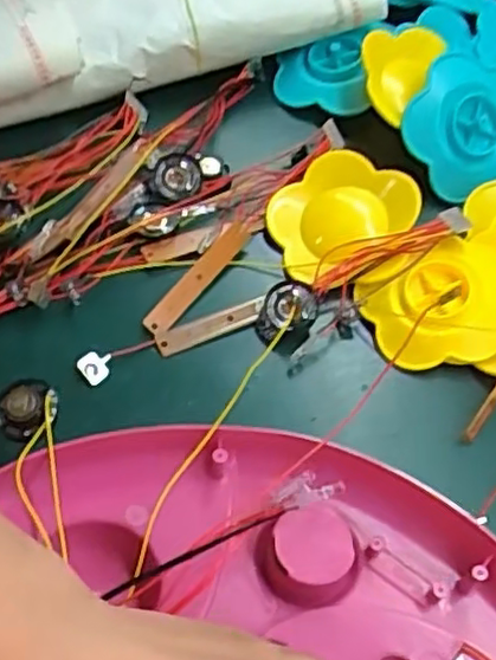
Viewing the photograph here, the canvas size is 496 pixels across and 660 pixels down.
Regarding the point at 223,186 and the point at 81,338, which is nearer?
the point at 81,338

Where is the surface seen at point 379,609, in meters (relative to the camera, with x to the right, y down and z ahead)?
(0.052, 0.110, 0.295)

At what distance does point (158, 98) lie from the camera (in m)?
0.490

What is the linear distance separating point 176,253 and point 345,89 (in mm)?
151

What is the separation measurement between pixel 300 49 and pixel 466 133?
0.393 feet

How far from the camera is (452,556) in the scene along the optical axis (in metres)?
0.301

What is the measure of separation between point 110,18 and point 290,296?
19.8 centimetres

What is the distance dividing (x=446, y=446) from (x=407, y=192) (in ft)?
0.457

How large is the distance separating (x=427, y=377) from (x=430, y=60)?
200mm

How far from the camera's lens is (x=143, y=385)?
38.5 cm

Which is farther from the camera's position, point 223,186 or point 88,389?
point 223,186

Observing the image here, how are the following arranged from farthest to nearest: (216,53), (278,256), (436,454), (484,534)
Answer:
(216,53)
(278,256)
(436,454)
(484,534)

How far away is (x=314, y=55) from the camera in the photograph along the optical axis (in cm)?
49.8

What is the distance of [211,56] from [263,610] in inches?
13.09

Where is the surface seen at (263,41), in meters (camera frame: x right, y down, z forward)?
(0.009, -0.173, 0.491)

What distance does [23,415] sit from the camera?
0.314m

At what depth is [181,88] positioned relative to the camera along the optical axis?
0.490 m

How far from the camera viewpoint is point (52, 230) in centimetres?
41.1

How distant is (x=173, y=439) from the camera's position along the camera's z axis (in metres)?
0.313

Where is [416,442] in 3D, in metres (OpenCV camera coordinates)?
(0.082, 0.056, 0.375)

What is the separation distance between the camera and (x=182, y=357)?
0.392 meters

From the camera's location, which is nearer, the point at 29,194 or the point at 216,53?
the point at 29,194

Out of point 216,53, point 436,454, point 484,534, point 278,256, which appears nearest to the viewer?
point 484,534
